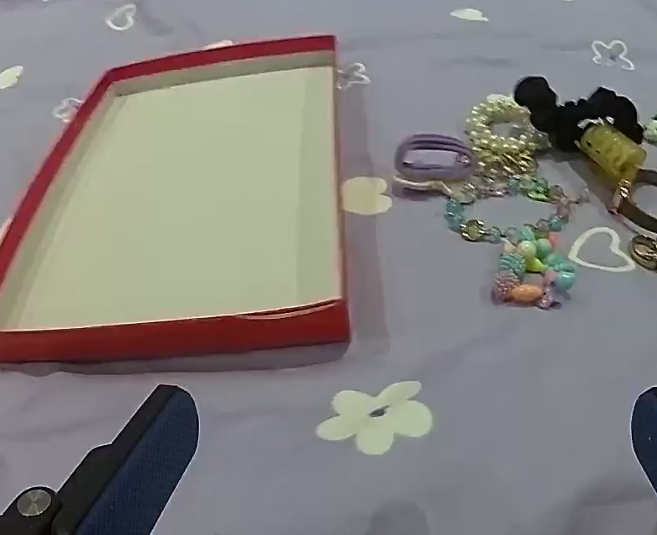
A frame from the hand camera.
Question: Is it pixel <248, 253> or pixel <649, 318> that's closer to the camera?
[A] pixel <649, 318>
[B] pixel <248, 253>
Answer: A

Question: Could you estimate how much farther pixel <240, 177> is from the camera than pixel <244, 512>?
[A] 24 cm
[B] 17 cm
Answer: B

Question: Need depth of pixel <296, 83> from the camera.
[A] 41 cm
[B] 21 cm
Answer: A

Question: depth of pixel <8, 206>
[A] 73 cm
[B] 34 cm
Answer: B

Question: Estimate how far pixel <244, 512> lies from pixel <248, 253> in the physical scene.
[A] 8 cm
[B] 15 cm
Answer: B

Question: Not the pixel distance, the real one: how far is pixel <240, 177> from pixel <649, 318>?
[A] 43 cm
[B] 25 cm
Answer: B

